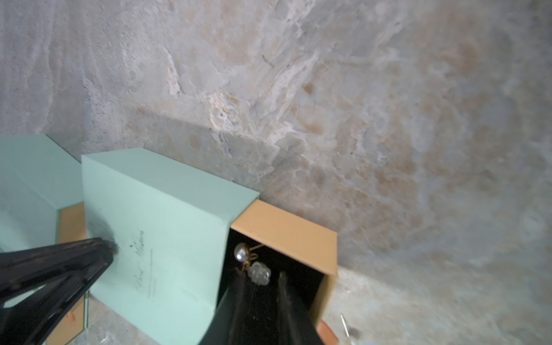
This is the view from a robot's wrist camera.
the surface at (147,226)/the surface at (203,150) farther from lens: the surface at (203,150)
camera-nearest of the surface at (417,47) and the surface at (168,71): the surface at (417,47)
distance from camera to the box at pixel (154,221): 9.1 centimeters
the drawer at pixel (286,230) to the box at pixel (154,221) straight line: 6.4 centimeters
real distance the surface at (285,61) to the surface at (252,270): 9.6 centimeters
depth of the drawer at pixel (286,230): 8.8 centimeters
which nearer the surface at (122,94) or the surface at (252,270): the surface at (252,270)
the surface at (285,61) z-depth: 9.4 centimeters
